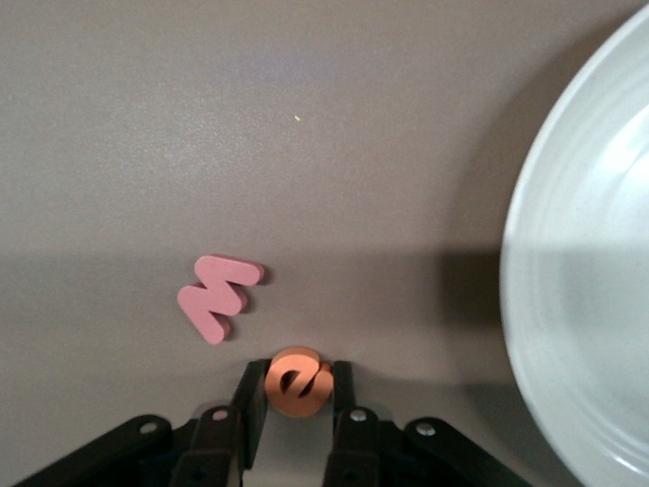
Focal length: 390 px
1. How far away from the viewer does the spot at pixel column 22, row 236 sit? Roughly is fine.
0.16m
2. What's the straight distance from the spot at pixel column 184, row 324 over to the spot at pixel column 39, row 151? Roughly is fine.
0.09m
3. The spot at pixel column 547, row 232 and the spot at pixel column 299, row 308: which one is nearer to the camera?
the spot at pixel column 547, row 232
